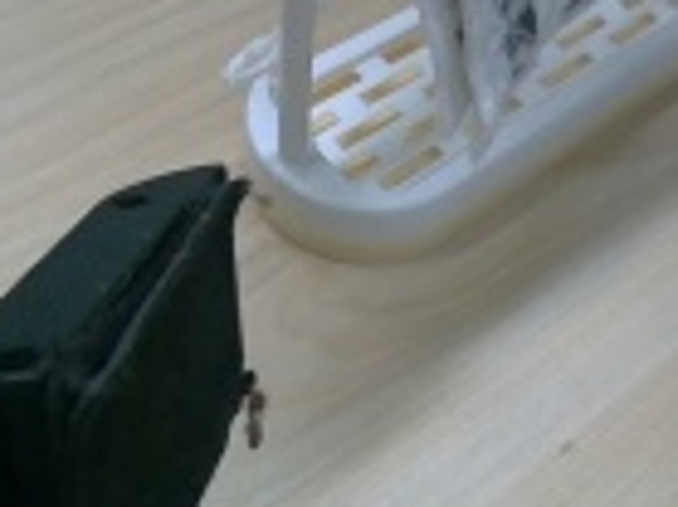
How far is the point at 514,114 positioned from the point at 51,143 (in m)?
0.129

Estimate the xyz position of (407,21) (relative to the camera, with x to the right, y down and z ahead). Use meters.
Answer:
(0.021, -0.070, 0.318)

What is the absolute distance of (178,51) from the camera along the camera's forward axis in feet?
1.083

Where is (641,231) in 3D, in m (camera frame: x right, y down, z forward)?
(0.087, -0.006, 0.297)

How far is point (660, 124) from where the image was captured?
32.1 cm

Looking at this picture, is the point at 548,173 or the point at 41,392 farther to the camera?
the point at 548,173

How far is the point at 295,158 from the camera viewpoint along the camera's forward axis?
0.270m

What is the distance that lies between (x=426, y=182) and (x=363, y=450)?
68 mm

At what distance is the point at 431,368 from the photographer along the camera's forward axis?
27.1 centimetres

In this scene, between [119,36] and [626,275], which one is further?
[119,36]

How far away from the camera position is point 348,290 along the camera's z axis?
0.283 metres

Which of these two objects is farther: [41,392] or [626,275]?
[626,275]

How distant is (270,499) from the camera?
0.251 m

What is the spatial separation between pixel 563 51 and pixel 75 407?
0.926 feet

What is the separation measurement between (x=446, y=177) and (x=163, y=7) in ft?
0.396

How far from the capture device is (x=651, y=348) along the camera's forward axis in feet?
0.903

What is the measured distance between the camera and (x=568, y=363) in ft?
0.895

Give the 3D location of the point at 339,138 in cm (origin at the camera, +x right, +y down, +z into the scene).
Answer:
(0.1, -3.2, 29.7)

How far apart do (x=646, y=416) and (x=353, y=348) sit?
76 mm

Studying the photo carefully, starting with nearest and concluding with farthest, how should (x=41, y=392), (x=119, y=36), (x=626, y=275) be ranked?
(x=41, y=392)
(x=626, y=275)
(x=119, y=36)

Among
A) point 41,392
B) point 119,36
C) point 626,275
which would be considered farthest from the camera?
point 119,36

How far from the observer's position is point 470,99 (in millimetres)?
219

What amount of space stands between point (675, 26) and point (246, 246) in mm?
146
